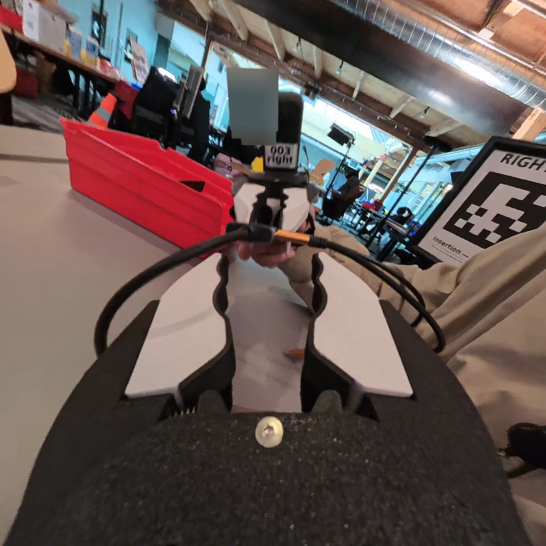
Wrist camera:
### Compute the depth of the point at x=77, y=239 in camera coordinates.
11.6 inches

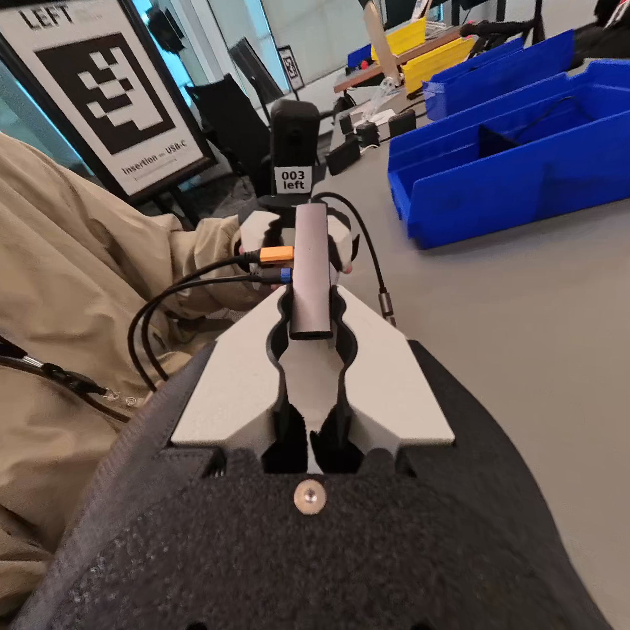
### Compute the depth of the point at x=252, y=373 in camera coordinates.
3.2 inches

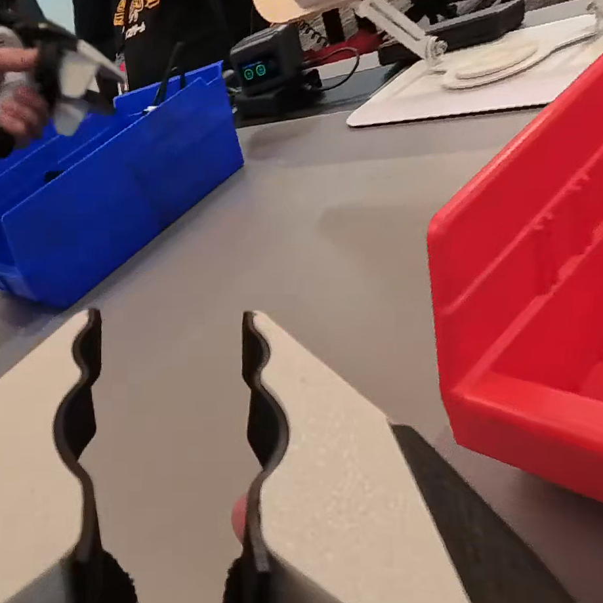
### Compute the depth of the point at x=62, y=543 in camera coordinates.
2.5 inches

